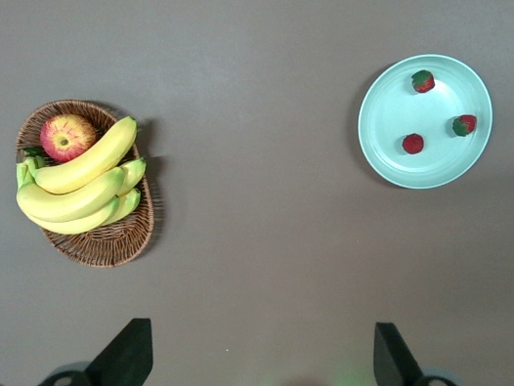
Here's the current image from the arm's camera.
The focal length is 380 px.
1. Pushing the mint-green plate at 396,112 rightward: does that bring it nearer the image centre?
No.
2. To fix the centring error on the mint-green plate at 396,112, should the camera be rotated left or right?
Right.
